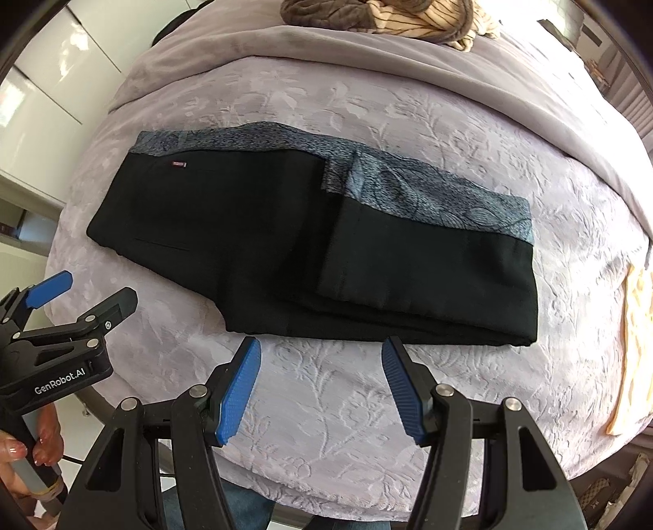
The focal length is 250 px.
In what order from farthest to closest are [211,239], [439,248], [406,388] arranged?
1. [211,239]
2. [439,248]
3. [406,388]

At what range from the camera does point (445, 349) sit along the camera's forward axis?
216mm

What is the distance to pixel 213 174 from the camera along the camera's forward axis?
251 mm

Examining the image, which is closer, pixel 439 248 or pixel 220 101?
pixel 439 248

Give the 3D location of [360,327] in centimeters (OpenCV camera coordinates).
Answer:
(3.4, 4.2, 20.9)

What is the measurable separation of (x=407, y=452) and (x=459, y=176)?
0.307m

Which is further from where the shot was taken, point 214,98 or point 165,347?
point 214,98

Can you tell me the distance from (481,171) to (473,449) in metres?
0.326

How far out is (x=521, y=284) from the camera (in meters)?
0.190

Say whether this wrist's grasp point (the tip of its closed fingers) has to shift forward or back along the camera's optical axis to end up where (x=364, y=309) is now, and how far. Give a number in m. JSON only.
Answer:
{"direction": "forward", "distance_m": 0.068}

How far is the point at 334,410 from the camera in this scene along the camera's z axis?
0.212m

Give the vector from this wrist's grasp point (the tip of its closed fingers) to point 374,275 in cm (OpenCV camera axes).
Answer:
(4.1, -3.9, 6.5)

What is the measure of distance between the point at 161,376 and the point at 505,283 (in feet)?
1.240

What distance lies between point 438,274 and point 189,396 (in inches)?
7.77

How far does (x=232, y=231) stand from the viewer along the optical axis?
0.791ft

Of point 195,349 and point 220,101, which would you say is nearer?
point 195,349

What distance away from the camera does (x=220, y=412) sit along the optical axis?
0.222ft

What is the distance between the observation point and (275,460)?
19.7cm

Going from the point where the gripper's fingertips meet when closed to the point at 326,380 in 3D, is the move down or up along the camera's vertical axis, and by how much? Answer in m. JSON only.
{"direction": "down", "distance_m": 0.059}

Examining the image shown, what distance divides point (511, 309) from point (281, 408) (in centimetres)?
23.5

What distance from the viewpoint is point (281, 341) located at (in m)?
0.235

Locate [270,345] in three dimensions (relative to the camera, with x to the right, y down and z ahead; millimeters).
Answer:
(-49, 65, 234)

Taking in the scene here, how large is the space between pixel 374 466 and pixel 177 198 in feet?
1.192

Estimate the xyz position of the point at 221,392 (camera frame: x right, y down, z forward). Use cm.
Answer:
(-3.4, 4.0, 7.6)

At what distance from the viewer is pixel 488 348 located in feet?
0.694

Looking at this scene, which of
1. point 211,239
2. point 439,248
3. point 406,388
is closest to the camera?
point 406,388

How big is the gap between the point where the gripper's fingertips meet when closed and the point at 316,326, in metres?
0.085
